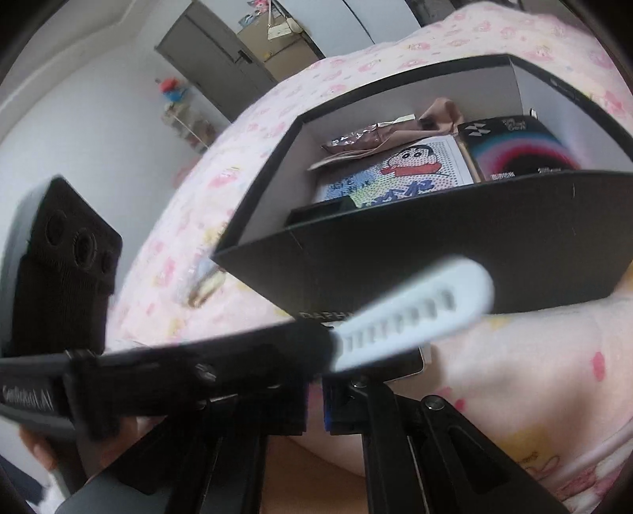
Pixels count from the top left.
The spot at pixel x=496, y=255 or the spot at pixel x=188, y=239, farther from camera? Answer: It's the spot at pixel x=188, y=239.
how far between the spot at pixel x=371, y=288 and the spot at pixel x=254, y=402
(Unit: cm) Answer: Around 10.5 cm, point to point.
Would you say the spot at pixel x=245, y=101 is behind the spot at pixel x=371, y=288, depth-wise, from the camera's view? Reply YES or NO. Answer: YES
